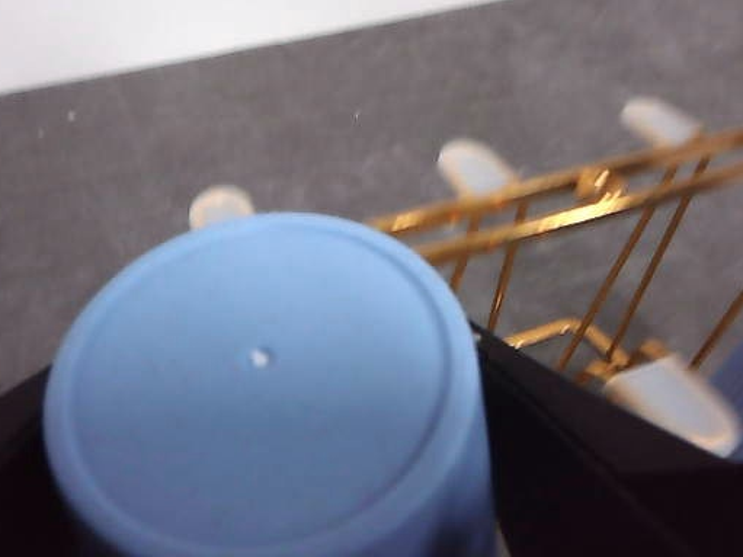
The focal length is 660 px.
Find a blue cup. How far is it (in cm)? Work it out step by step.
Location: (266, 390)
Endpoints: (48, 385), (479, 385)
Size in the image = 479 - 48 = 431 px
Real size: about 5.6 cm
Depth = focal length * real size / size in the image = 660 * 5.6 / 431 = 8.6 cm
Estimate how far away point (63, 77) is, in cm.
55.1
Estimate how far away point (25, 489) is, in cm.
8.9
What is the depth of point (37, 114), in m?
0.540
